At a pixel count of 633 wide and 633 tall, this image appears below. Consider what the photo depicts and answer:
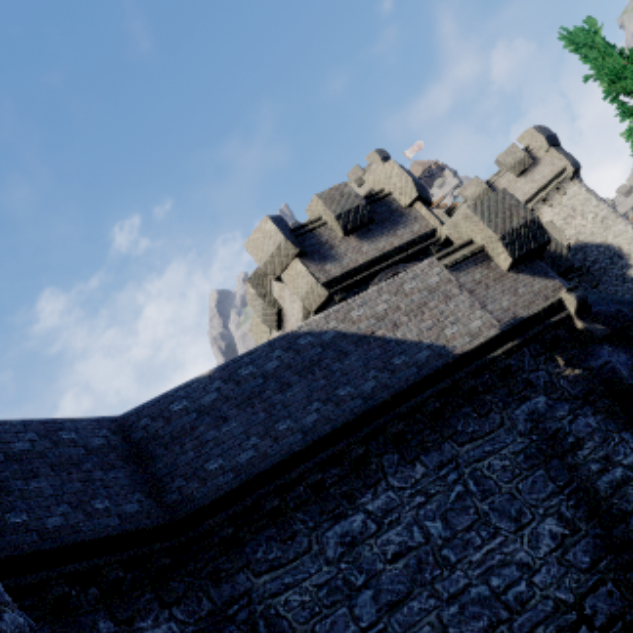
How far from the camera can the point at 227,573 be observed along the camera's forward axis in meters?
11.2

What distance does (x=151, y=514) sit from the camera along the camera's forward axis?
11.0m

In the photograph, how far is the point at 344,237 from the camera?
21.4 m

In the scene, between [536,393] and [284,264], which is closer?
[536,393]

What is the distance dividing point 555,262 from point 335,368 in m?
8.31

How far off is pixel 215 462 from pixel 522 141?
3531cm

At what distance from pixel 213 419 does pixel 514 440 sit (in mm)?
6329

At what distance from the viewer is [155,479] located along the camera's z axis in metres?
11.7

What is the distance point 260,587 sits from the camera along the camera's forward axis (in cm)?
1114

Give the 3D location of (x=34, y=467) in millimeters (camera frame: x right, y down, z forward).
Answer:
(-4665, 2525, 10070)

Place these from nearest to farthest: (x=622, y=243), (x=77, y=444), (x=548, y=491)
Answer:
(x=77, y=444) → (x=548, y=491) → (x=622, y=243)

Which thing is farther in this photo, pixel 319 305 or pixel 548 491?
pixel 319 305

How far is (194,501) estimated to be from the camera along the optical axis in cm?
1150

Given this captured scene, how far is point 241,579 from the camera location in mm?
11192

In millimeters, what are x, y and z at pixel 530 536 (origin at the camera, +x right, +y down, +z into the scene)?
(4135, 4293, 12023)

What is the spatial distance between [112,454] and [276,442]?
314 centimetres

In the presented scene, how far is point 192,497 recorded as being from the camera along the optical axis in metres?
11.5

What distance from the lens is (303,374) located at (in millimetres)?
13277

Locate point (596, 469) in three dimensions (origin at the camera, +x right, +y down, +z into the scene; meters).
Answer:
(5.55, 3.08, 12.43)

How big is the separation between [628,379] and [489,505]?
4255 millimetres

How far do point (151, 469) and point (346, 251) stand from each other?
11.3 meters

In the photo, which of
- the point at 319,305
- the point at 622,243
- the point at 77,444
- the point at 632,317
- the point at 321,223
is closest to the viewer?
the point at 77,444
